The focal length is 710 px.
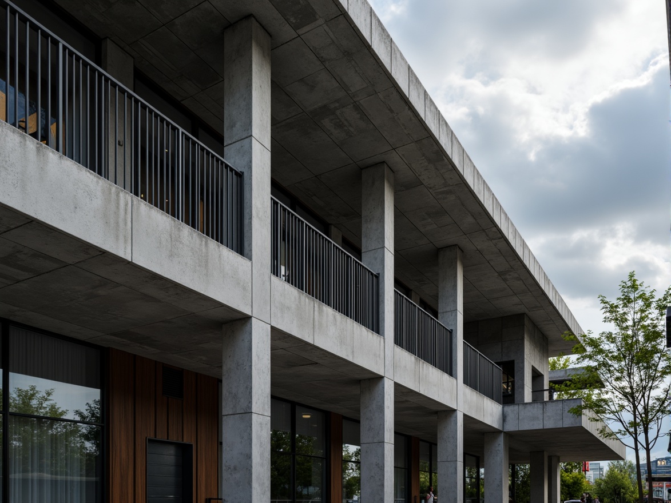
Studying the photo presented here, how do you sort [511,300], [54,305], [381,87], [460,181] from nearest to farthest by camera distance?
[54,305], [381,87], [460,181], [511,300]

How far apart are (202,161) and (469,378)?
37.4 ft

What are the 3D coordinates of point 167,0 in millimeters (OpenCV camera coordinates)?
(-2477, -3703, 10524)

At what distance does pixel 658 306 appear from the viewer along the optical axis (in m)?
21.0

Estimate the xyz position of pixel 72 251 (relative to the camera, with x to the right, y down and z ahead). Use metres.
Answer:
(-2.94, 0.00, 7.98)

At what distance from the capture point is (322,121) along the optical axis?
44.8ft

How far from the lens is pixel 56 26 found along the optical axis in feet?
35.7

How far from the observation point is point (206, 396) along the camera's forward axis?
15001 millimetres

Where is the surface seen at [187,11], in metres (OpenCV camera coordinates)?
(-2.22, -3.62, 10.74)

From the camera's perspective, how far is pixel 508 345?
2679cm

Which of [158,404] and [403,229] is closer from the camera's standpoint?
[158,404]

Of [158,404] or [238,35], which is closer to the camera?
[238,35]

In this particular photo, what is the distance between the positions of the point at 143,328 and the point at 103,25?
479 cm

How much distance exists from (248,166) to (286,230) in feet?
6.67

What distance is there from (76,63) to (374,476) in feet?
31.3

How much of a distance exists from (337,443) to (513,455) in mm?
14519

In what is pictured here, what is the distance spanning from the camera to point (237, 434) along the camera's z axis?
33.5 feet

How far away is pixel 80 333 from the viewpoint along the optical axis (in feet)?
37.9

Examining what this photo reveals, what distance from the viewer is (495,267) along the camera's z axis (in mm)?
21545

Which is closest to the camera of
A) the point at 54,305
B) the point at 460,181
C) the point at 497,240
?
the point at 54,305

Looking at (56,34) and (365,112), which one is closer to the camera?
(56,34)

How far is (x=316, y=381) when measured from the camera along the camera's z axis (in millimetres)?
15274

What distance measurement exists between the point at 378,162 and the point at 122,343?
21.4ft
